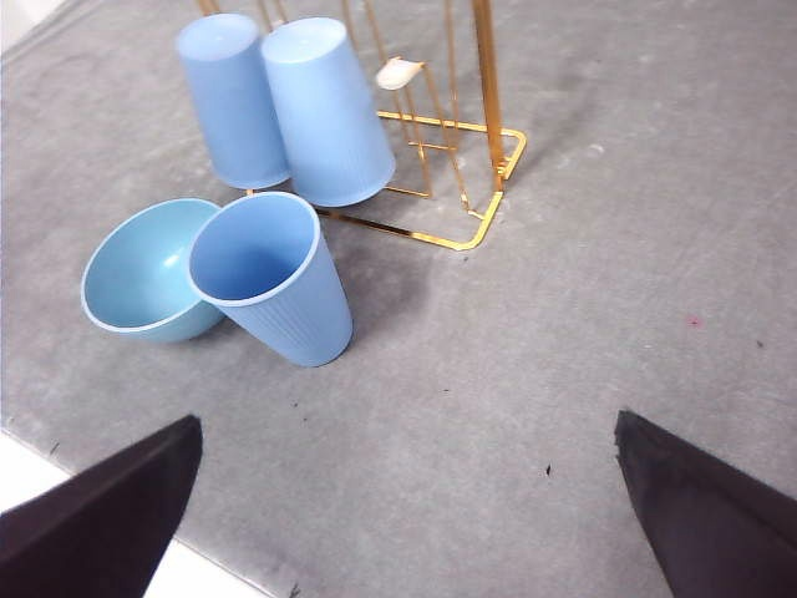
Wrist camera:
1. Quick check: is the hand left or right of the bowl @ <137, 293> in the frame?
Right.
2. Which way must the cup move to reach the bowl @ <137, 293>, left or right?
Left.
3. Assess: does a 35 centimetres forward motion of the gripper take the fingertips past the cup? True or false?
True.
